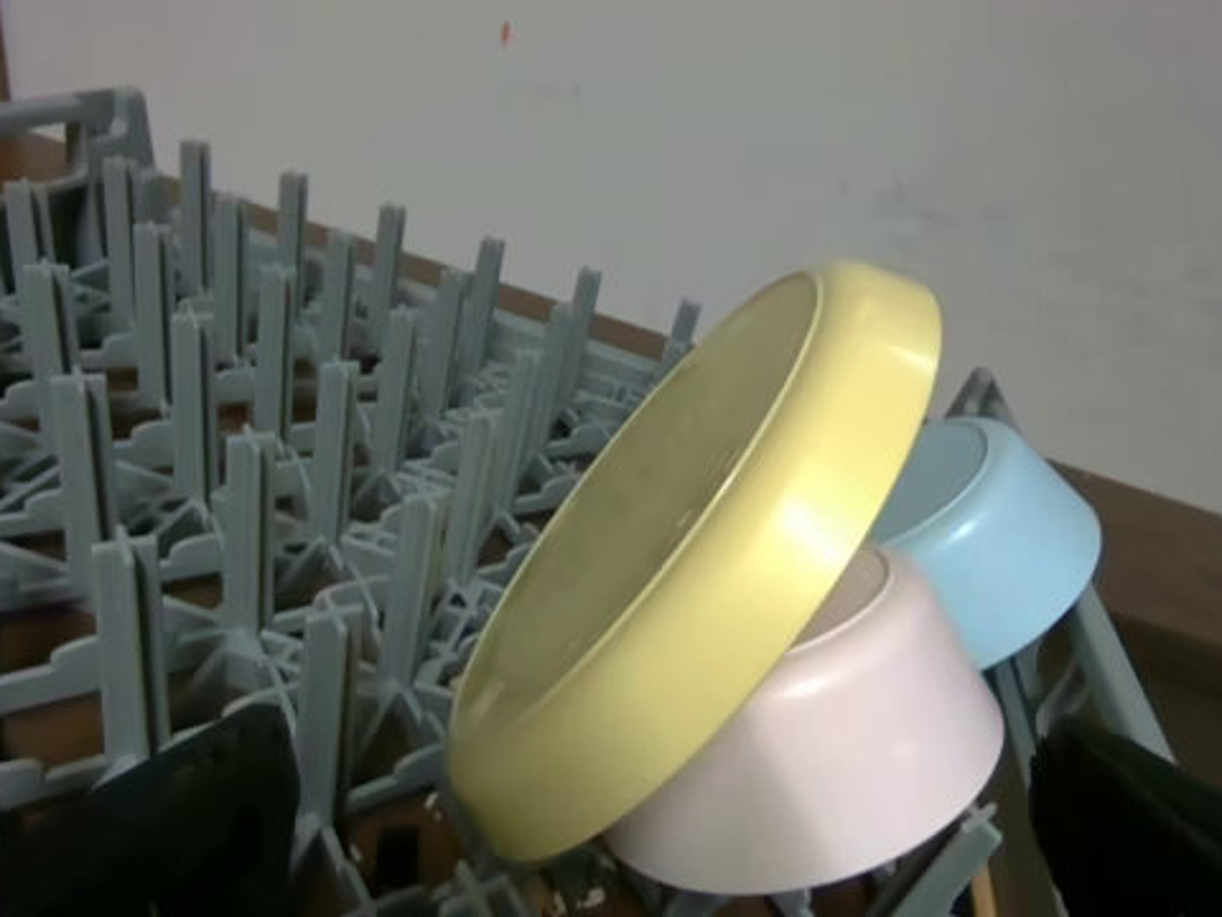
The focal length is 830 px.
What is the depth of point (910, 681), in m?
0.197
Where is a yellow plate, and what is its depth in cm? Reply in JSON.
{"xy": [698, 543], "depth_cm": 14.9}
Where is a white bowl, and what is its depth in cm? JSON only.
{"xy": [846, 765], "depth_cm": 18.8}
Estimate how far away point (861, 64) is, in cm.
51.7
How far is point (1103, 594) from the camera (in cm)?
48.1
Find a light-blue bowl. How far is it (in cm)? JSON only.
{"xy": [994, 523], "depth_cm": 27.1}
